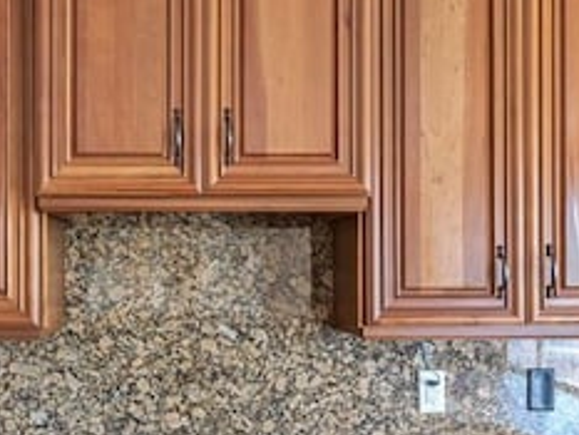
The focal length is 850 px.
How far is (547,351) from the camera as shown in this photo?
7.95ft

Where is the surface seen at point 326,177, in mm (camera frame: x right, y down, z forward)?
(78, -88, 1971)

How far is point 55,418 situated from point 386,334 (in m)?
0.92

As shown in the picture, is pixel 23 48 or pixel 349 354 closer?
pixel 23 48

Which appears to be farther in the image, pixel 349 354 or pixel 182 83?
pixel 349 354

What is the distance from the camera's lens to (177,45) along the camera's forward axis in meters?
1.94

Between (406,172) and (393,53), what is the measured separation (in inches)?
11.0

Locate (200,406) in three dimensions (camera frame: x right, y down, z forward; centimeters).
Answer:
(-25, 52, 227)

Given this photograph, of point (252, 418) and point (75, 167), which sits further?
point (252, 418)

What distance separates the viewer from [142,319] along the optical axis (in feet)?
7.43

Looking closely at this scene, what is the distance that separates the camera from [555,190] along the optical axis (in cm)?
207

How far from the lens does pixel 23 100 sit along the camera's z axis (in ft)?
6.35

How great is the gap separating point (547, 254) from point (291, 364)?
27.9 inches

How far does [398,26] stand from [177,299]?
0.90 m

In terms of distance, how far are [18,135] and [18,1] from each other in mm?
314

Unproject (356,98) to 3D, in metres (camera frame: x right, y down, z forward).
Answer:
(0.14, -0.27, 1.99)

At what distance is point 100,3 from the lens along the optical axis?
75.6 inches

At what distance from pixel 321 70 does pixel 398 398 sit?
93 centimetres

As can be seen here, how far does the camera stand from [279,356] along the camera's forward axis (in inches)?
90.7

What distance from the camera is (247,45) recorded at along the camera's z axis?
197 cm

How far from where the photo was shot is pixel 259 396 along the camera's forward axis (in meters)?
2.29
